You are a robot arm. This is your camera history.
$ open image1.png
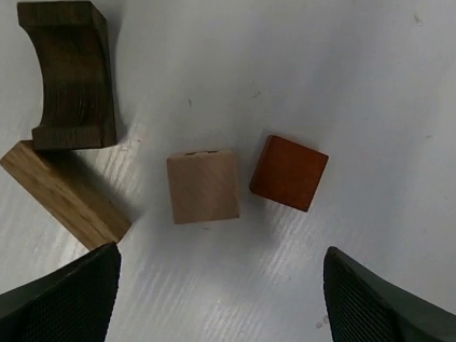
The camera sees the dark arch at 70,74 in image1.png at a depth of 19.1 cm.
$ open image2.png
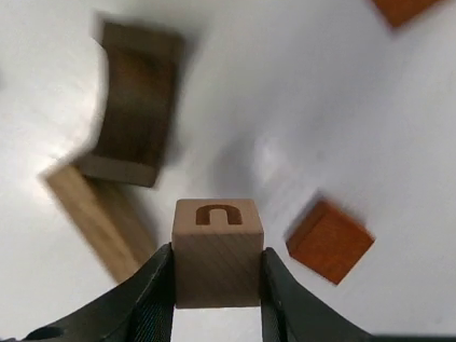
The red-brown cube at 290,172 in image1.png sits 20.3 cm from the camera.
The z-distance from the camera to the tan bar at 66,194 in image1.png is 18.2 cm.
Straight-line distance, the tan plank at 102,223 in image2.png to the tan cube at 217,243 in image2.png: 6.0 cm.
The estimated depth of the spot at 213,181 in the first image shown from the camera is 18.7 cm.
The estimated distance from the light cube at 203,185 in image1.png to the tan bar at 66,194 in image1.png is 5.9 cm.
